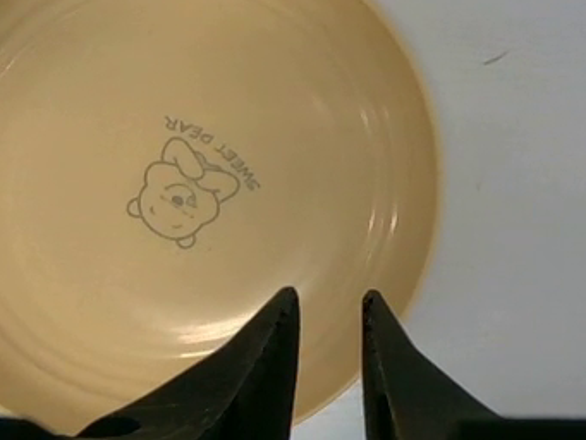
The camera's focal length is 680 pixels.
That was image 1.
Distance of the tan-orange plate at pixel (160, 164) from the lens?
Roughly 0.263 m
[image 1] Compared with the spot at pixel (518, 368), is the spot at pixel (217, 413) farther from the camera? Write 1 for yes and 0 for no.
0
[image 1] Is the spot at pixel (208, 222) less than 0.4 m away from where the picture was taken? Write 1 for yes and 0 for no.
1
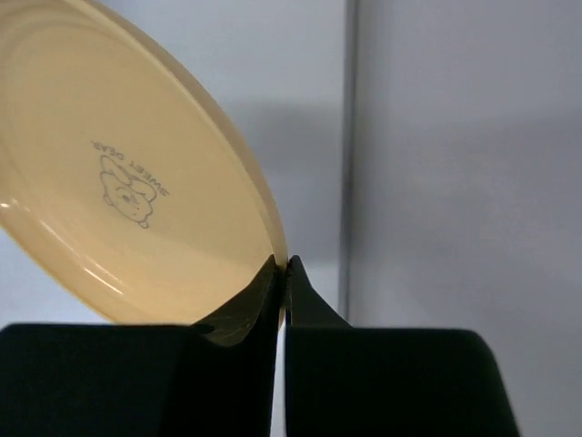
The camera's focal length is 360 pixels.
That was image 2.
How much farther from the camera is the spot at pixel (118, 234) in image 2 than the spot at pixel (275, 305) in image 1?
0.060 m
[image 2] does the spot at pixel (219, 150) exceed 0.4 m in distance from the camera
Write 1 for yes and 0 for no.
0
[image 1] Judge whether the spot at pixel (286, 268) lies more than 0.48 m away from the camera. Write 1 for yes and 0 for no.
0
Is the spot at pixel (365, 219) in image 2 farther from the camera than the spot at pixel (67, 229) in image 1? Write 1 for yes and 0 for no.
1
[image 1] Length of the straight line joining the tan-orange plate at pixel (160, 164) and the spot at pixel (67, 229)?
Roughly 0.041 m
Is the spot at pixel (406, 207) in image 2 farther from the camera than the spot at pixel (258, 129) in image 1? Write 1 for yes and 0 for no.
1
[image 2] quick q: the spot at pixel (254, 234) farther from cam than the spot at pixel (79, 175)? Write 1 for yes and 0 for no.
0
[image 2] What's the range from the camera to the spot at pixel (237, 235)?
Roughly 0.165 m
